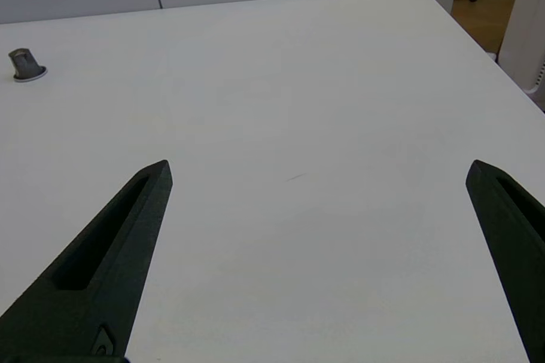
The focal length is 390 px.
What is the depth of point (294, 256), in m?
0.283
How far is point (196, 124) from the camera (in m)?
0.391
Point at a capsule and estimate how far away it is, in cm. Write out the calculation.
Pixel: (25, 64)
Endpoints: (24, 47), (31, 79)
Apparent size = sqrt((31 - 24)**2 + (79 - 47)**2) = 33 px
Real size ~ 3.7 cm
Depth = focal length * real size / apparent size = 390 * 3.7 / 33 = 43.7 cm
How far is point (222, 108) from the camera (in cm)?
40.4
